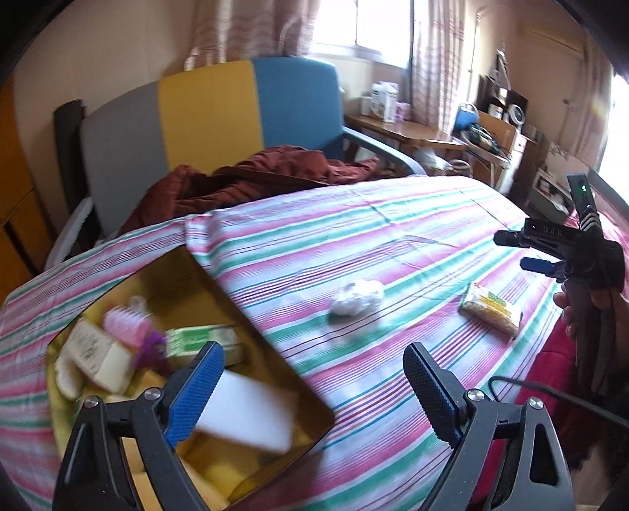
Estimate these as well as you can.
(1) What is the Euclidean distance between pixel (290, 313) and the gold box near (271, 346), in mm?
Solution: 90 millimeters.
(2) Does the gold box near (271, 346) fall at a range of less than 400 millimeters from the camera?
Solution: Yes.
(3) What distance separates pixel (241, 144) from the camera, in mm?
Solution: 804 millimeters.
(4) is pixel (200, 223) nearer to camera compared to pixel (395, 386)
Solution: No.
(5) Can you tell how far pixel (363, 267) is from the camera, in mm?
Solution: 341 millimeters.
